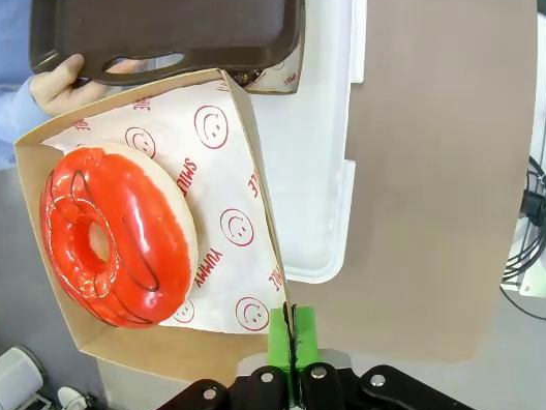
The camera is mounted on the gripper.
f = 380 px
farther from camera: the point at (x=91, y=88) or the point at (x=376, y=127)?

the point at (x=376, y=127)

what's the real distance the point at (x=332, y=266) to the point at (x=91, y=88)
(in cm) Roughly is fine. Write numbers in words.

thirty-eight centimetres

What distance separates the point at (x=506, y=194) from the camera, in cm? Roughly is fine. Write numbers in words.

forty-five centimetres

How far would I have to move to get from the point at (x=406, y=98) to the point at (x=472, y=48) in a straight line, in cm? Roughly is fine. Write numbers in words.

twelve centimetres

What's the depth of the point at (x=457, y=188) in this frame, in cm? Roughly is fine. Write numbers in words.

forty-seven centimetres

